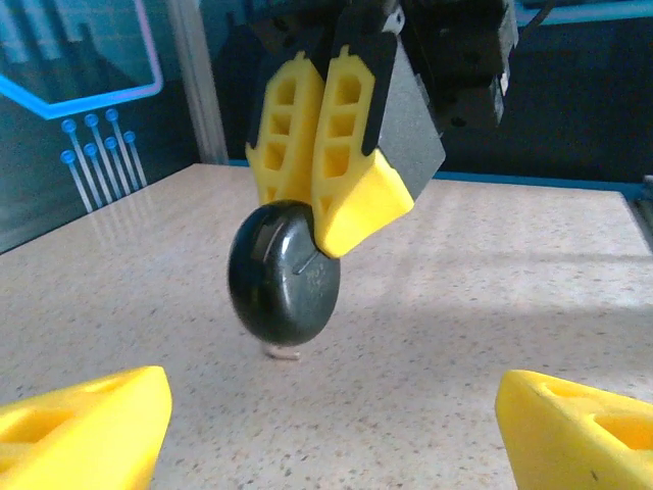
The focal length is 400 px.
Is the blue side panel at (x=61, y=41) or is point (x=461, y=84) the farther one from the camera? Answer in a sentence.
Measured from the camera, the farther of the blue side panel at (x=61, y=41) and point (x=461, y=84) is the blue side panel at (x=61, y=41).

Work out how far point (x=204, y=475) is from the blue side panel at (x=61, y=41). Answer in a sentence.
The direct distance between point (x=204, y=475) and the blue side panel at (x=61, y=41) works out to 58.9 centimeters.

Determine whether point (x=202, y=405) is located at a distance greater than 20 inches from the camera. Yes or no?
no

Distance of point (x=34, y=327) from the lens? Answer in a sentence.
Point (x=34, y=327) lies at roughly 35.5 centimeters from the camera.

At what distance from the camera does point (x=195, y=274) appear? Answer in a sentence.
From the lens, point (x=195, y=274) is about 41.5 centimeters away.

